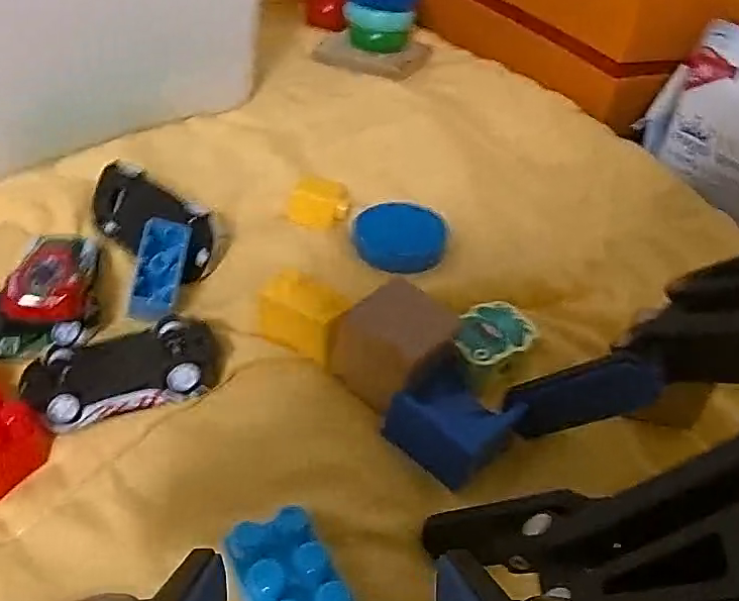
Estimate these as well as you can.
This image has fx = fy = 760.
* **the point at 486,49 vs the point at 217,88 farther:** The point at 486,49
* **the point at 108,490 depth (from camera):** 8.0 in
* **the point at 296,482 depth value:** 8.4 in
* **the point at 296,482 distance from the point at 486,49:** 13.9 in
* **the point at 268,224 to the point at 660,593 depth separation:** 7.4 in
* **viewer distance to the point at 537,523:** 6.7 in
